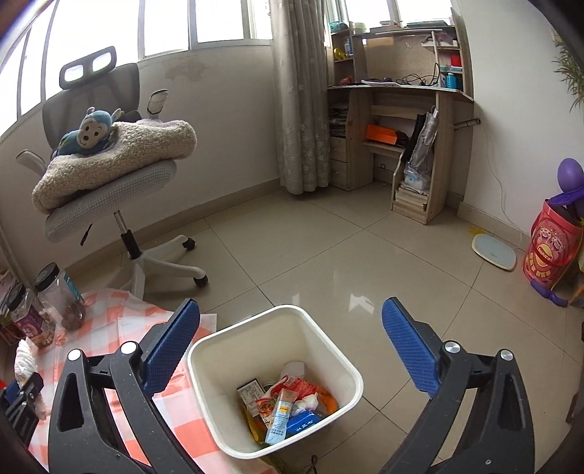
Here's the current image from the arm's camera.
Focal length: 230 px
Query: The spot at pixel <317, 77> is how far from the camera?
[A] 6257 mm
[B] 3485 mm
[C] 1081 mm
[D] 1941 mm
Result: [C]
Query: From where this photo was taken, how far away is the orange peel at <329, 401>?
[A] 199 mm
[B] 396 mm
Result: [B]
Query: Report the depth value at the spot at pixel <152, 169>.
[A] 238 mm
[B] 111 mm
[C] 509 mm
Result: [C]
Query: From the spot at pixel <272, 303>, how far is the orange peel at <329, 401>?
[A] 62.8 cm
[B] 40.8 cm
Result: [B]
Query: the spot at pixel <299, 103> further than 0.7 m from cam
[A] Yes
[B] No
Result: [A]
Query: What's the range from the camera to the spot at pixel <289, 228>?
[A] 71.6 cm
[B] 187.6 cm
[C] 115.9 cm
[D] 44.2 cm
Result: [C]
